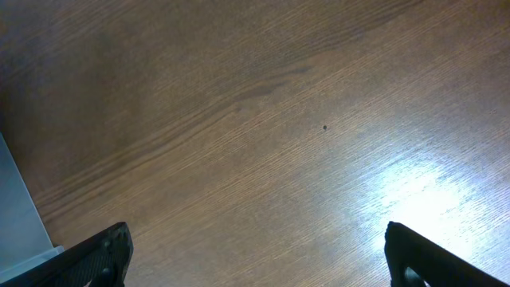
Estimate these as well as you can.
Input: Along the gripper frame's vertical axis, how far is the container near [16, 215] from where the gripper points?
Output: 0.141 meters down.
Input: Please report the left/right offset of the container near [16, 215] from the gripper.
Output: 0.292 meters to the left.
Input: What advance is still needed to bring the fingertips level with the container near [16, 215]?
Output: Approximately 0.175 meters.
